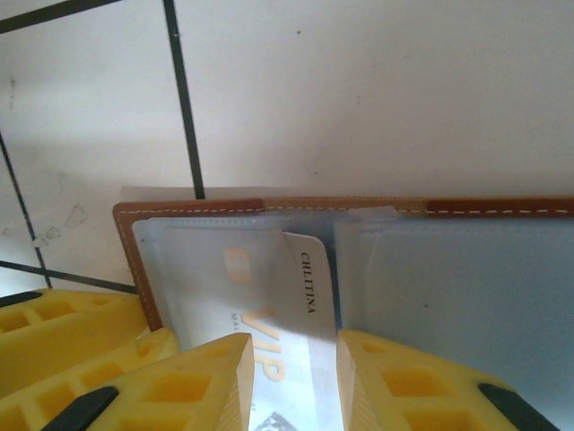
- gripper aim correction toward the white credit card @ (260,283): Left: 0.9 cm; up: 1.4 cm
- the white credit card along-axis distance ahead of gripper: 1.1 cm
